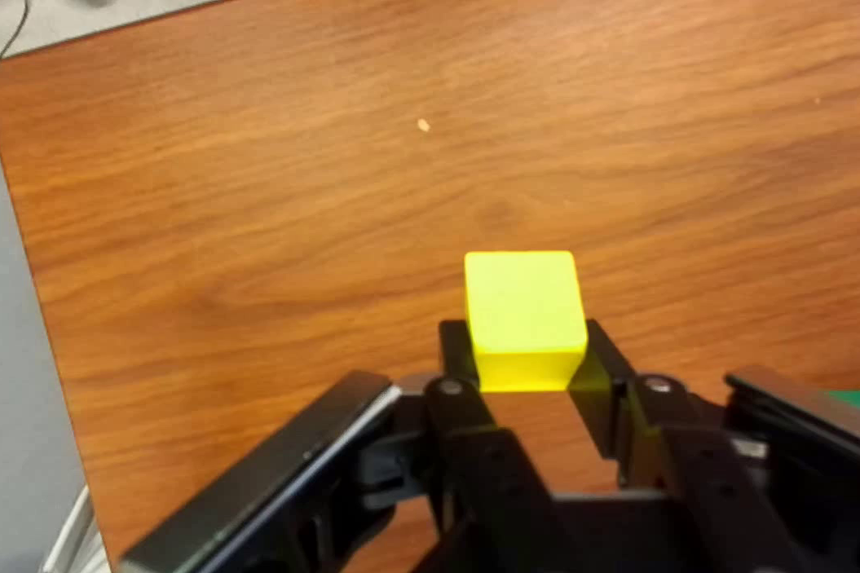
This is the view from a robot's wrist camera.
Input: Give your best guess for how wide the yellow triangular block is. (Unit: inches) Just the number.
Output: 1.2
